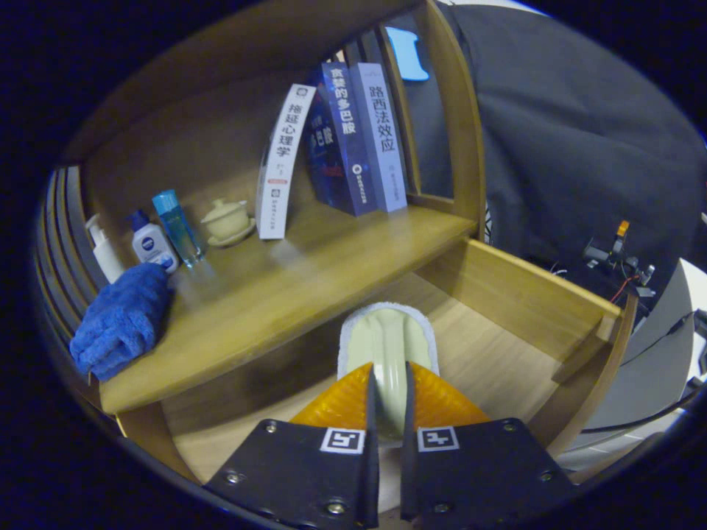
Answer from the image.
Prompt: What's the distance to the brush near (388, 346) from the camera position, in centimetres? Return JSON.
Response: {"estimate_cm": 13.9}

Prompt: Now find how far the small cream lidded cup near (227, 218) is from the brush near (388, 346). [centimetres] Return JSON.
Response: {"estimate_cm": 30.6}

Prompt: So how far is the wooden countertop near (285, 287) from the open drawer near (521, 294), in centimetres? Return JSON.
Response: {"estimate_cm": 23.0}

Prompt: Please report the distance between the lens and the open drawer near (521, 294). [centimetres] Return JSON.
Response: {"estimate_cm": 20.0}

Prompt: Could you work out the distance between the spot at pixel (323, 242) and the spot at pixel (238, 284), in centimetres? Return JSON.
Response: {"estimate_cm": 10.9}

Prompt: Depth of the wooden countertop near (285, 287) from the viewer, in centimetres? Return JSON.
Response: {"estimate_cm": 21.1}

Prompt: Calculate the distance from the spot at pixel (236, 258) to the spot at pixel (479, 397). [centimetres] Return JSON.
Response: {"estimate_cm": 33.9}

